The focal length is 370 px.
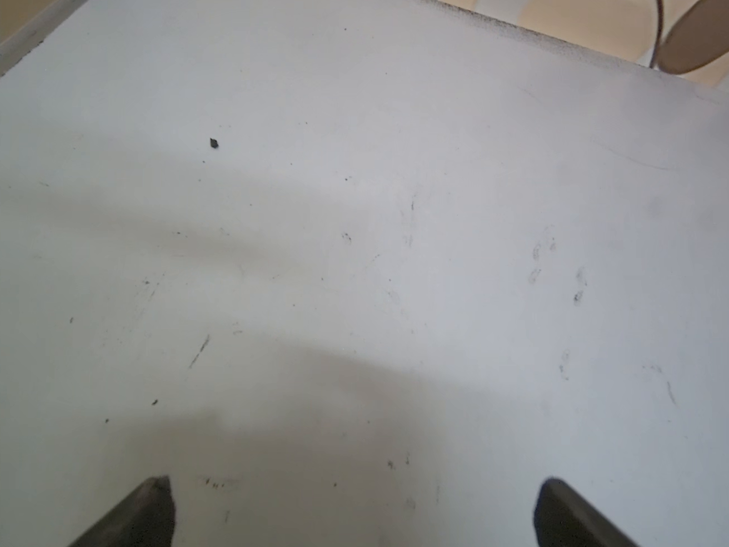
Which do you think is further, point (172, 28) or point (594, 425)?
point (172, 28)

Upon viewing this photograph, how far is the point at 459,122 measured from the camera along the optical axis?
0.263 metres

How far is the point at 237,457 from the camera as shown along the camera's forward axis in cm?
12.7

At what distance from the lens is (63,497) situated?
111mm

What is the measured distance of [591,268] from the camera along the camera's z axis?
213 mm

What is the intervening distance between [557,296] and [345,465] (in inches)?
5.34

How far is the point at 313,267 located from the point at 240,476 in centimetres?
8.6

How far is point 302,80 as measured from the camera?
25.1 cm

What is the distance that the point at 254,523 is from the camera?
0.387 ft

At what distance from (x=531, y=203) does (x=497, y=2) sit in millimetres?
252

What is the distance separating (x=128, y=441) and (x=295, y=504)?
0.198 feet

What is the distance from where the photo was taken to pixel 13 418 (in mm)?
119

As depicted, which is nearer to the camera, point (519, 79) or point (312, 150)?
point (312, 150)

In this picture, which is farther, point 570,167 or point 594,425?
point 570,167

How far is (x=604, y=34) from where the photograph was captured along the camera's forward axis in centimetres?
38.5

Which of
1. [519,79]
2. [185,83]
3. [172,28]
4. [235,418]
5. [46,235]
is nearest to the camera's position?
[235,418]

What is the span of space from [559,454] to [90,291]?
0.200 meters

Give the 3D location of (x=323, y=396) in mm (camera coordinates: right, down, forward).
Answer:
(-16, 45, 144)

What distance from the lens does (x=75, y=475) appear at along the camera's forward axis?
0.375 feet

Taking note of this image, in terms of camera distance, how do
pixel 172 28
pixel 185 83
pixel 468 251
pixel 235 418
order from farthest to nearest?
pixel 172 28 > pixel 185 83 > pixel 468 251 > pixel 235 418

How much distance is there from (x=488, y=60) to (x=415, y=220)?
199 mm

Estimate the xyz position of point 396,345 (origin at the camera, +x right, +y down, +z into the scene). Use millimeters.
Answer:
(14, 30, 162)

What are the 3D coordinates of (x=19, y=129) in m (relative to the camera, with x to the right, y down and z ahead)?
(-0.171, -0.066, 0.182)
